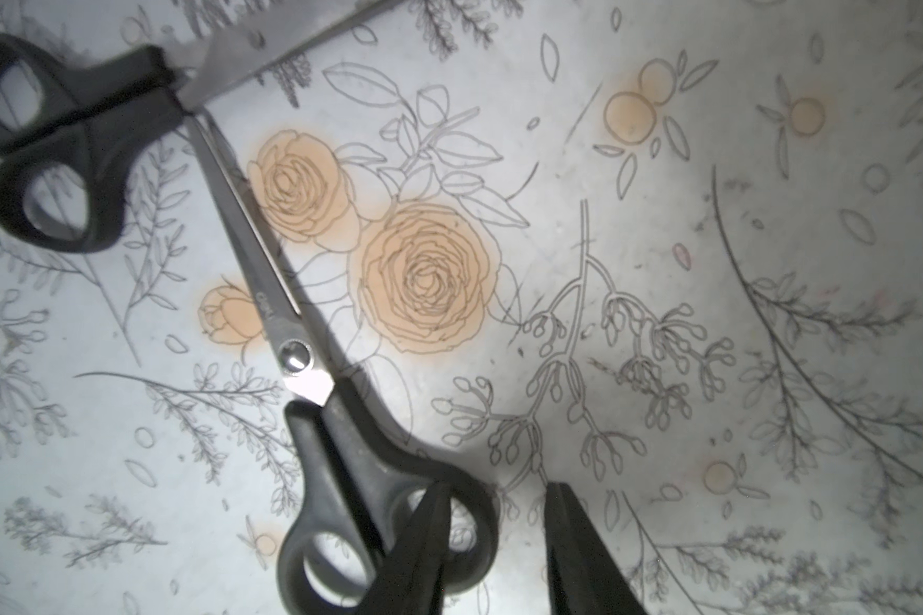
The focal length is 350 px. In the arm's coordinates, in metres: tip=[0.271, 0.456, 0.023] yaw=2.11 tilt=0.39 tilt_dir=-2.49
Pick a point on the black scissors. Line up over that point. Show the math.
Black scissors: pixel (117, 104)
Where the gripper would land: (501, 487)
Error right in the picture ~ -0.098 m
Error up in the picture ~ 0.097 m
Picture right, in the arm's axes = (cos(yaw), sin(yaw)) = (cos(2.11), sin(2.11)) = (-0.513, 0.858)
Picture up, in the arm's axes = (-sin(yaw), cos(yaw)) = (-0.858, -0.513)
Move = error right * picture right + error up * picture up = -0.098 * (-0.513, 0.858) + 0.097 * (-0.858, -0.513) = (-0.033, -0.134) m
New position = tip + move = (0.271, 0.456) + (-0.033, -0.134) = (0.238, 0.322) m
Length of the move = sqrt((-0.033)**2 + (-0.134)**2) = 0.138 m
Lined up to begin with (within 0.02 m)? 0.138 >= 0.02, so no
